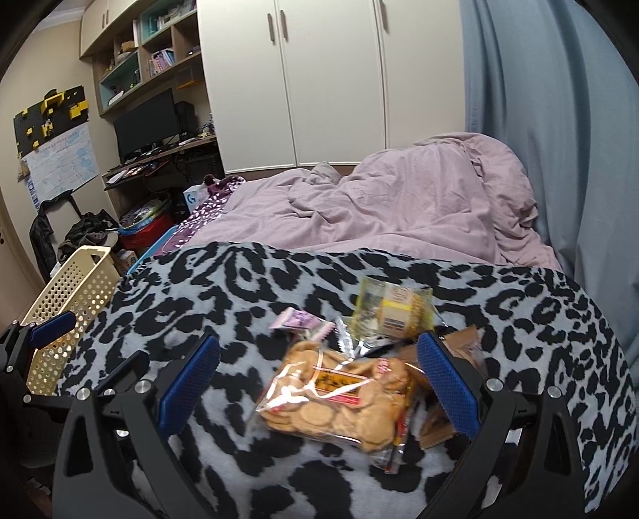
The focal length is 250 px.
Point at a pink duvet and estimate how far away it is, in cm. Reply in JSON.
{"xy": [453, 197], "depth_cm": 56.5}
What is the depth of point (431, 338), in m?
0.099
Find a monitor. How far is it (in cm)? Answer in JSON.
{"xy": [151, 121], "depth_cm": 129.1}
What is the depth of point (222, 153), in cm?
122.2
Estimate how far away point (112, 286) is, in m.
0.265
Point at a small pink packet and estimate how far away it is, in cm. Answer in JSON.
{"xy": [309, 327], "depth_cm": 19.2}
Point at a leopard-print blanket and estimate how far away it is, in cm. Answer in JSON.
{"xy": [216, 446], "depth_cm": 12.6}
